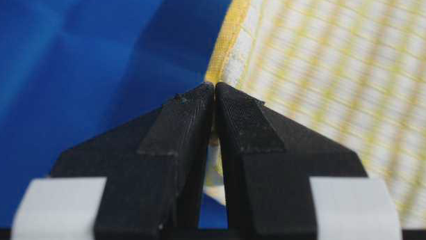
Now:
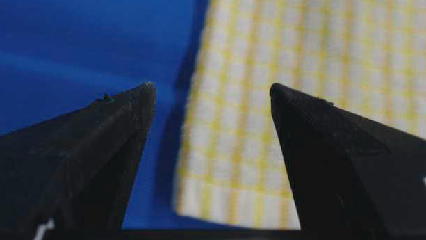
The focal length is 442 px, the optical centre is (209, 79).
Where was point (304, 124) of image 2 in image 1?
on the gripper
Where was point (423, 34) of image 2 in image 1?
out of view
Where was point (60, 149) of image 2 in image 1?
on the gripper
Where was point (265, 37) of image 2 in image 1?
out of view
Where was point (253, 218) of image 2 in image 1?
out of view
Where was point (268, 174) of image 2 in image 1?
out of view
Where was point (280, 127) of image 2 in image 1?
on the gripper
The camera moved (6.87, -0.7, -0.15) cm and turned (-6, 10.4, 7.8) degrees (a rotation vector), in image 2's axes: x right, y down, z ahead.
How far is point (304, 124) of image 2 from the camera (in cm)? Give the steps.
In image 1: it moves with the camera, so can't triangulate
Depth by eye ≈ 11.6 cm
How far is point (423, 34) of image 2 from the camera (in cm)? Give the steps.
In image 1: out of view, so can't triangulate
Depth by eye ≈ 25.9 cm
